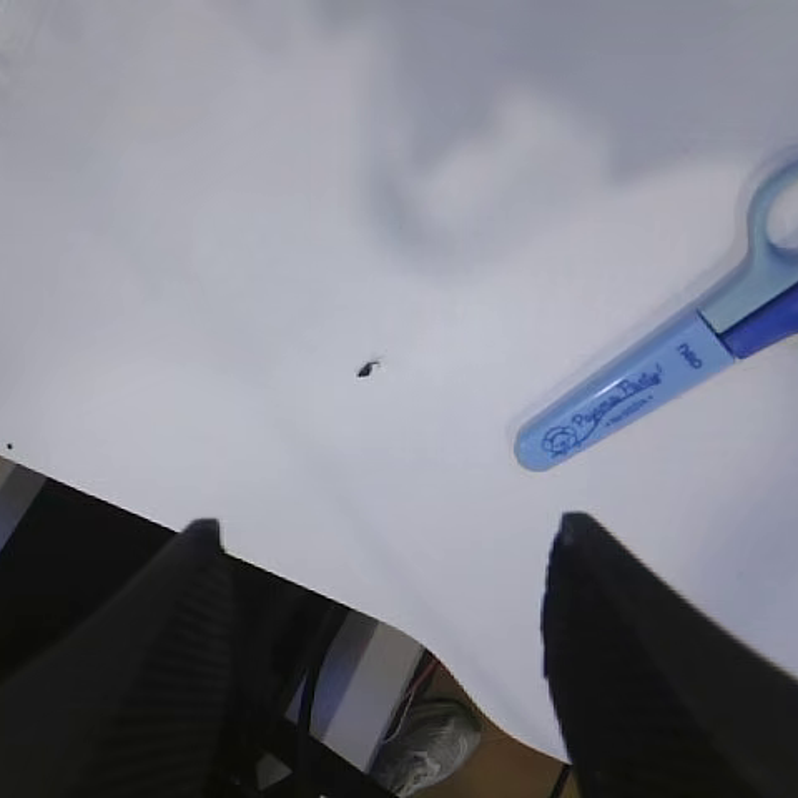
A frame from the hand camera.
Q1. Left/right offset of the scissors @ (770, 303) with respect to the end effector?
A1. Right by 10.5 cm.

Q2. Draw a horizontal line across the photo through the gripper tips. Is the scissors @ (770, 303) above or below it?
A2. Above.

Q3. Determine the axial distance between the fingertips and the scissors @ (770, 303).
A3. 10.3 cm.

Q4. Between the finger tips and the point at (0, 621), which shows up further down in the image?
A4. The point at (0, 621).

